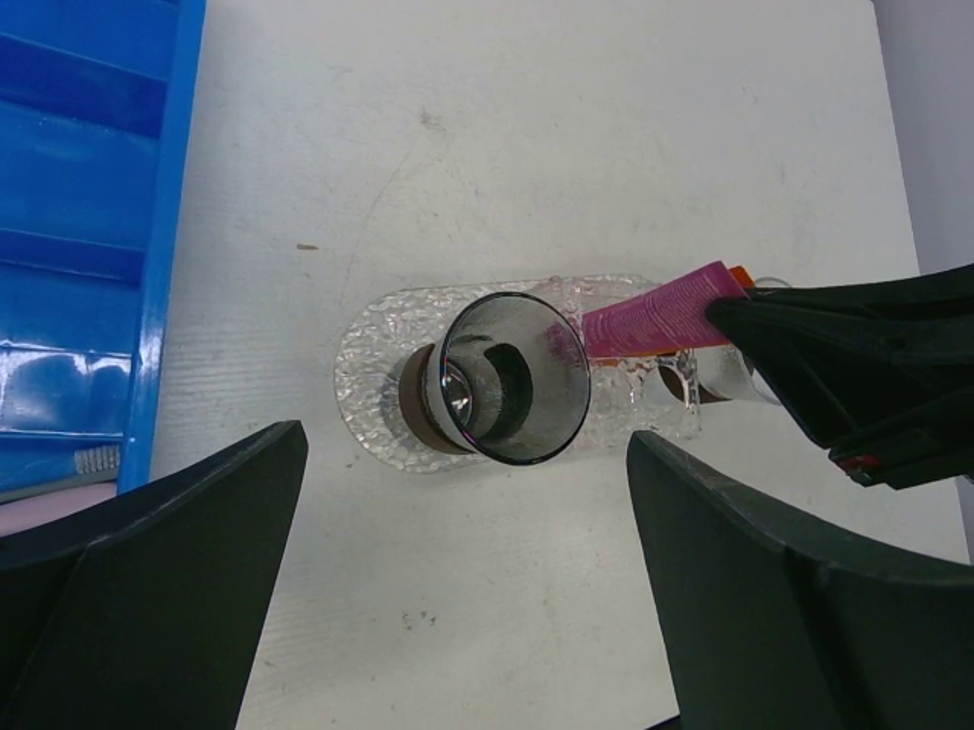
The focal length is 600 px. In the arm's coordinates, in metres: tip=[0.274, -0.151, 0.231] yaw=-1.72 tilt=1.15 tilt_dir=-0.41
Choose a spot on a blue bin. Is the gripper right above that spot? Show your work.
Blue bin: at (96, 72)
Spot straight below the gripper: (289, 465)
Error right in the picture: about -0.110 m
Error up in the picture: about 0.173 m
Picture right, in the arm's axes = (cos(yaw), sin(yaw)) = (cos(-1.72), sin(-1.72)) = (-0.149, -0.989)
Picture up, in the arm's axes = (-sin(yaw), cos(yaw)) = (0.989, -0.149)
Move = error right * picture right + error up * picture up = -0.110 * (-0.149, -0.989) + 0.173 * (0.989, -0.149) = (0.187, 0.083) m
New position = tip + move = (0.274, -0.151) + (0.187, 0.083) = (0.461, -0.068) m
Distance to move = sqrt(0.187^2 + 0.083^2) = 0.205 m
Lined up (within 0.02 m)? 0.205 >= 0.02, so no
